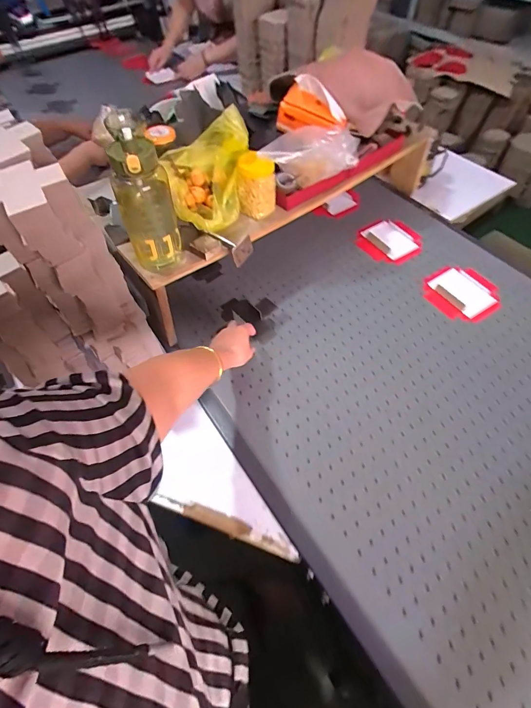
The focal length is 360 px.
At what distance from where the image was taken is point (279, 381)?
2.420 ft

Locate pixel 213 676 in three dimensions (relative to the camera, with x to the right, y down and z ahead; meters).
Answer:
(-0.037, 0.229, 0.254)

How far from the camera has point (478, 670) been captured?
1.586 ft

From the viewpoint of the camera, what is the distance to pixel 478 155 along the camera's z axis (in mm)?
2157

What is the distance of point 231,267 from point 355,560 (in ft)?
2.37

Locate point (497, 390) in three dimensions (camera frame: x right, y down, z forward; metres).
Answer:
(0.470, 0.074, 0.724)

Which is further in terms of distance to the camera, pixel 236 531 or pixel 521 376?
pixel 521 376

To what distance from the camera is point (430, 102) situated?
2008mm

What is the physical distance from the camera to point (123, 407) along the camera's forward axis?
0.27 meters

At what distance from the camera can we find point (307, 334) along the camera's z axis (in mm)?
811

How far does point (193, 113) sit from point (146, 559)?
86.5 centimetres

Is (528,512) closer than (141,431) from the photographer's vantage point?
No

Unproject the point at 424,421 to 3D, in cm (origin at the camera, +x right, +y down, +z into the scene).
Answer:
(30.2, 12.9, 68.1)

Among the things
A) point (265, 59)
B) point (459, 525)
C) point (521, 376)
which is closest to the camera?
point (459, 525)

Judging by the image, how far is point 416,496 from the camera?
60.7cm

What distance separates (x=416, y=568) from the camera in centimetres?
54.8

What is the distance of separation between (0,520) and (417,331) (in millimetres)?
803

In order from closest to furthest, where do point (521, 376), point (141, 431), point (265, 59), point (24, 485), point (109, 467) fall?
point (24, 485), point (109, 467), point (141, 431), point (521, 376), point (265, 59)

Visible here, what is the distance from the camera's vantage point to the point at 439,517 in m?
0.59

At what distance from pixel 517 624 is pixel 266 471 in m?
0.42

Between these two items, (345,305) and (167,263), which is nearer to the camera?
(167,263)

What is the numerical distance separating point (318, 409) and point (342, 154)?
1.630 ft

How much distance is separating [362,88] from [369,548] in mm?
958
